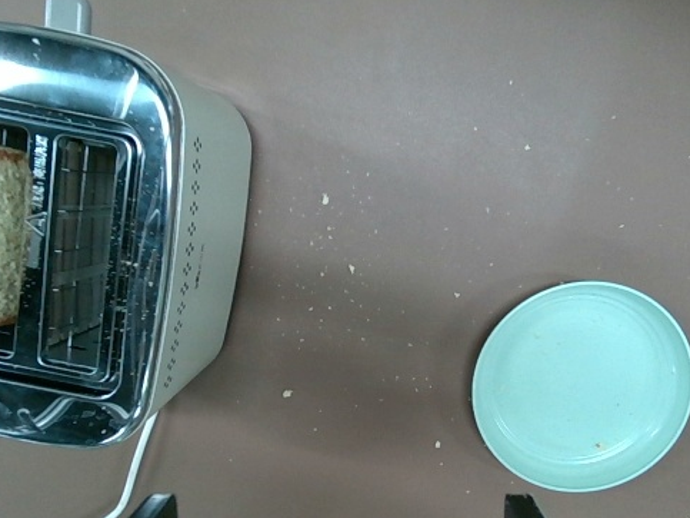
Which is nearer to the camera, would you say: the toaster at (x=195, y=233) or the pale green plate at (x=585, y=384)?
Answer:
the toaster
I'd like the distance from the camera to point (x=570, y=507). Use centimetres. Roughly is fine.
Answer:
52cm
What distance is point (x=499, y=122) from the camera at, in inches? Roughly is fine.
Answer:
19in
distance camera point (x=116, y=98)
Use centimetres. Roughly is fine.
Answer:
32cm
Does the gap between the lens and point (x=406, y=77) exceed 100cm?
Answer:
no
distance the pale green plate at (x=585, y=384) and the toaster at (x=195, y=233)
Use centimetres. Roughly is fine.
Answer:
37cm
